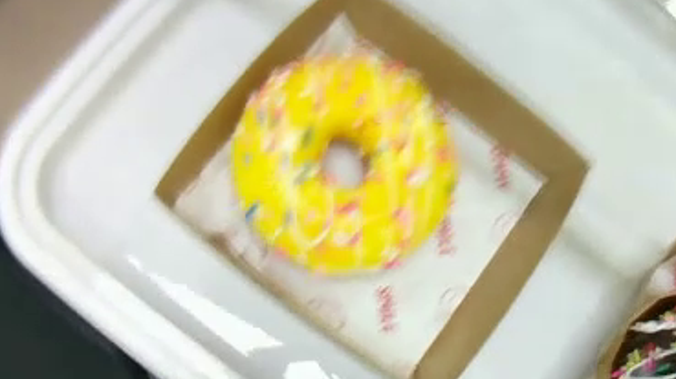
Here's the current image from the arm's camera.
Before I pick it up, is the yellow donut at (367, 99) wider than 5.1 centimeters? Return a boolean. True
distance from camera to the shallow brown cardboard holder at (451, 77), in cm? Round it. 30 centimeters
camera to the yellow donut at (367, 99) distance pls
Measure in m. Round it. 0.26 meters
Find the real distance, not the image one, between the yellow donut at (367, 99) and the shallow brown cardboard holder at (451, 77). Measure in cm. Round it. 5 centimeters
